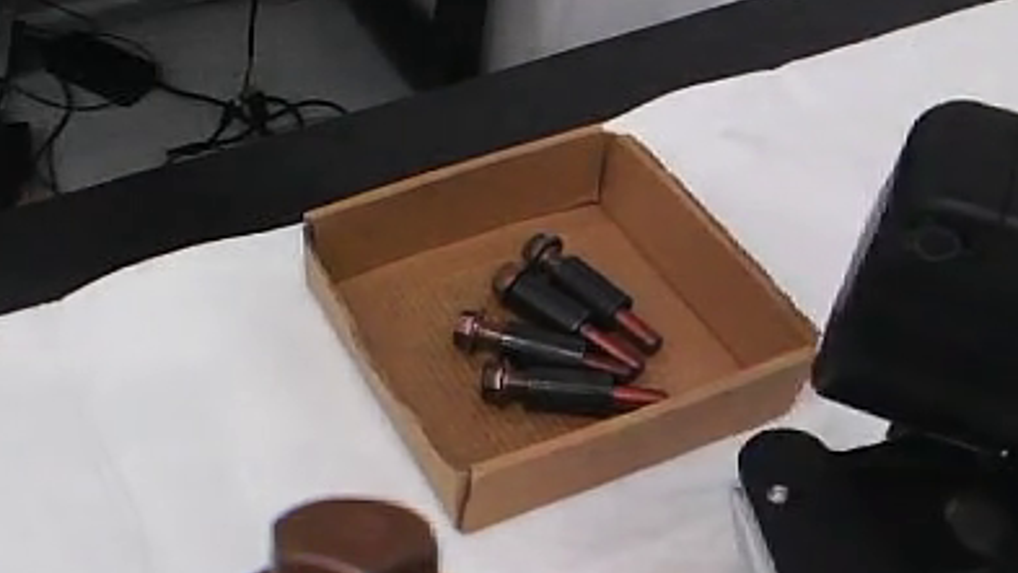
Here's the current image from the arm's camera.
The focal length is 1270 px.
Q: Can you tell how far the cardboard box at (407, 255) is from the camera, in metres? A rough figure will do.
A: Maybe 0.58 m.
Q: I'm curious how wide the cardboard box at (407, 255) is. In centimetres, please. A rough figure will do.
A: Roughly 17 cm.
